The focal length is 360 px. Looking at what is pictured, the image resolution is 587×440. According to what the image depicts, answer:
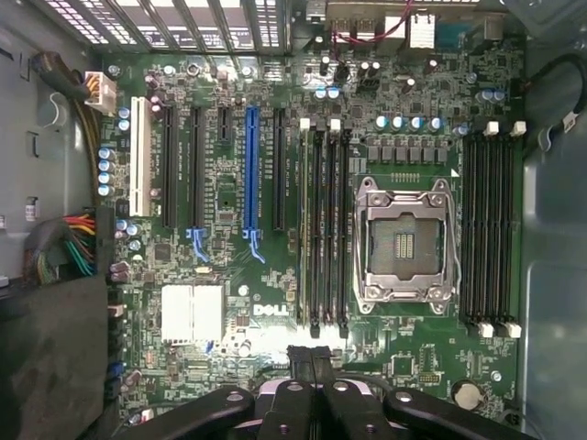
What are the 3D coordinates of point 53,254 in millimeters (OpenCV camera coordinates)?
(-148, 19, 222)

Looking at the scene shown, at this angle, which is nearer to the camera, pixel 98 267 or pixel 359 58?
pixel 98 267

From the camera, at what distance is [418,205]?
26.9cm

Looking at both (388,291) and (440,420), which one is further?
(388,291)

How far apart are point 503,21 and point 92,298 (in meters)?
0.339

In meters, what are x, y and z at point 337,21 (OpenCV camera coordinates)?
(0.031, -0.143, 0.253)

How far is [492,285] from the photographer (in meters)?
0.273

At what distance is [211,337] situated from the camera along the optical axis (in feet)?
0.873

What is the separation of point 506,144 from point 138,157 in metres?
0.274

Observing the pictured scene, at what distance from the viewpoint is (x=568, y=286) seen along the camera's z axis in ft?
0.763

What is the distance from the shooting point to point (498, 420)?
271 millimetres

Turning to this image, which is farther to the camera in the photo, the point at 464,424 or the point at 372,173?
the point at 372,173

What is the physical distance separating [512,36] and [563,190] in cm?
12.7

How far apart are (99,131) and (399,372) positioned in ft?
0.964

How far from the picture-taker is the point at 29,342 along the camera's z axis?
177 mm

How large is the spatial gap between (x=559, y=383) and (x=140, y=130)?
336mm

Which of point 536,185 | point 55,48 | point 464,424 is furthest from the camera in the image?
point 536,185

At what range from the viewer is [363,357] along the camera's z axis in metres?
0.277

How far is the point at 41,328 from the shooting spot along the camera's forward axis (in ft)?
0.608

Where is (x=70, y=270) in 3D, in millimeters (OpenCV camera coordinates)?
(-151, 32, 243)

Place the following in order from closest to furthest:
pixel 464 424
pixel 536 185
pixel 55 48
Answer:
pixel 464 424 < pixel 55 48 < pixel 536 185

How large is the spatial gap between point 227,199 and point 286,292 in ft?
0.276

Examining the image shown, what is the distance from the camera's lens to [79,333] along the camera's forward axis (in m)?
0.218
